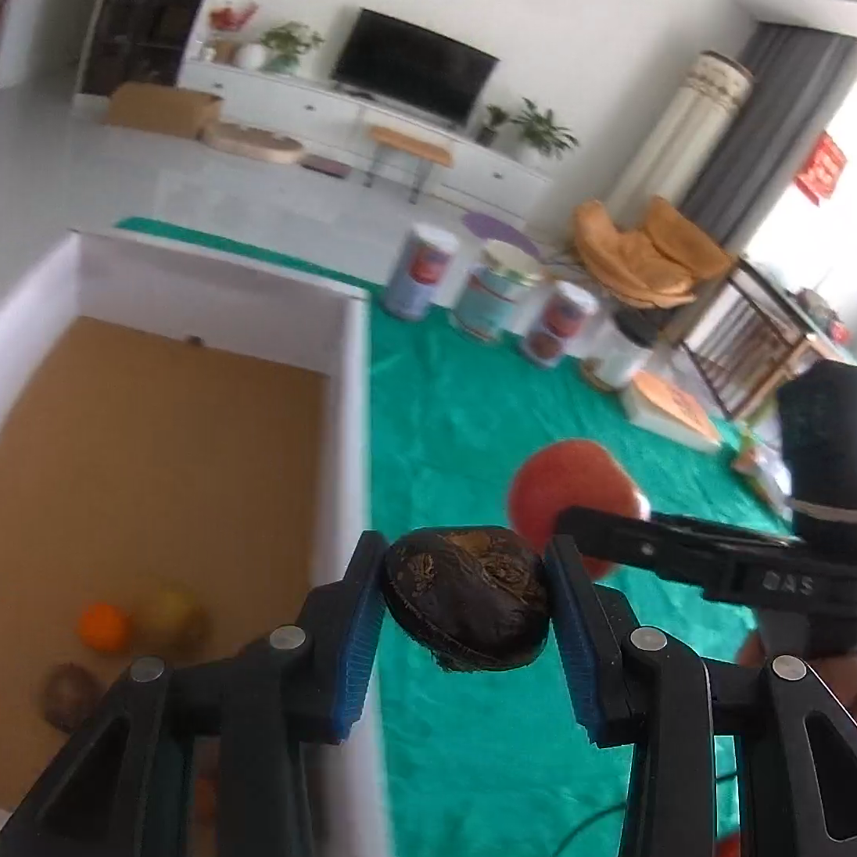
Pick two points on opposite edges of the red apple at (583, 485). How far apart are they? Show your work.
Real size ≈ 5.8 cm
Edge pixels: (507, 511), (625, 472)
Apparent size = √((625 − 507)² + (511 − 472)²) = 124 px
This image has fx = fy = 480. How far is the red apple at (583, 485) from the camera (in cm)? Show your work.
Distance from the camera = focal length × real size ÷ apparent size = 480 × 5.8 ÷ 124 = 22.5 cm
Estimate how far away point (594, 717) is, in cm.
6.4
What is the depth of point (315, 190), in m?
2.065
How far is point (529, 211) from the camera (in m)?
2.718
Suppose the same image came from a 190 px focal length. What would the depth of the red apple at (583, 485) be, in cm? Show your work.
Distance from the camera = focal length × real size ÷ apparent size = 190 × 5.8 ÷ 124 = 8.9 cm
